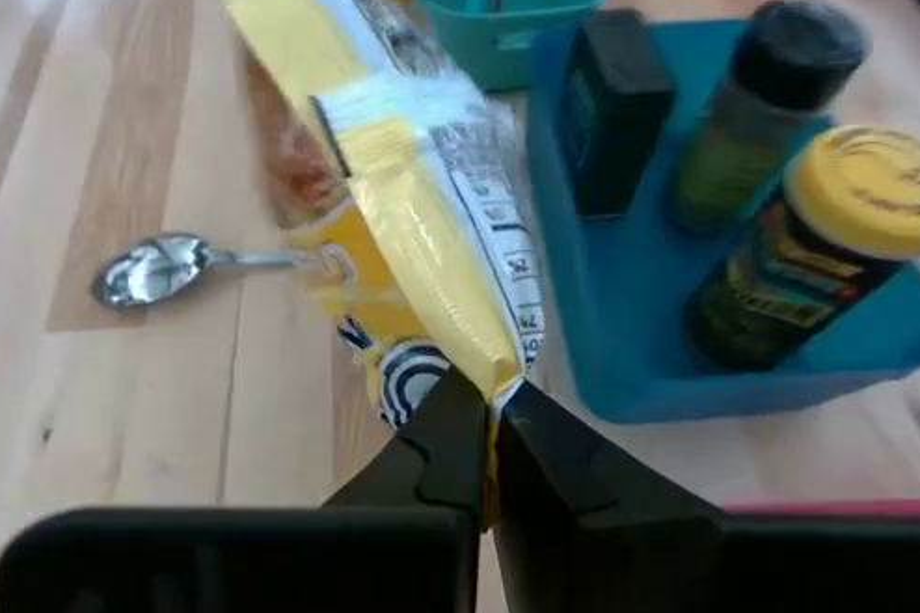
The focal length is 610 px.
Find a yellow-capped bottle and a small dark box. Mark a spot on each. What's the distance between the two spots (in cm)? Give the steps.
Yellow-capped bottle: at (827, 226), depth ~ 18.7 cm
Small dark box: at (617, 103), depth ~ 24.9 cm
Offset across the image ~ 7.3 cm
Depth offset = 24.9 - 18.7 = 6.2 cm
Distance = sqrt(offset across the image**2 + depth offset**2) = sqrt(7.3**2 + 6.2**2) = 9.6 cm
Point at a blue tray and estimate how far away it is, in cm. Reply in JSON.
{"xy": [650, 345], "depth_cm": 27.8}
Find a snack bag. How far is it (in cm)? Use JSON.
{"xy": [392, 226], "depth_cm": 9.9}
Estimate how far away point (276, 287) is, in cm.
29.2
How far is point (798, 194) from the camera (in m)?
0.194
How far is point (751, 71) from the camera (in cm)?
23.6
